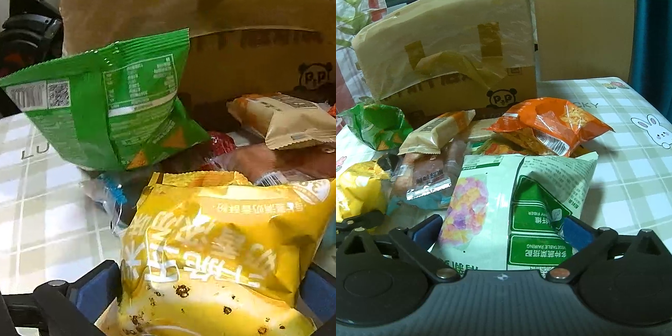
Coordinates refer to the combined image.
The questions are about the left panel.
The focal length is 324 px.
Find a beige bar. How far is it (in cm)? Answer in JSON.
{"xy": [292, 123], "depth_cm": 20.9}
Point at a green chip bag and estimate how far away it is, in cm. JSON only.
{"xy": [107, 106], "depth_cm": 18.6}
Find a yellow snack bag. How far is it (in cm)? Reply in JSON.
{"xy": [228, 252], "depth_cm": 12.0}
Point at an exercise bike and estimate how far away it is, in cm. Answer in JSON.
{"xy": [22, 29], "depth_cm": 94.7}
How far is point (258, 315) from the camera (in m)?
0.107
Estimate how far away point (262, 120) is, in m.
0.246
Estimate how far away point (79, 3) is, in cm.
20.9
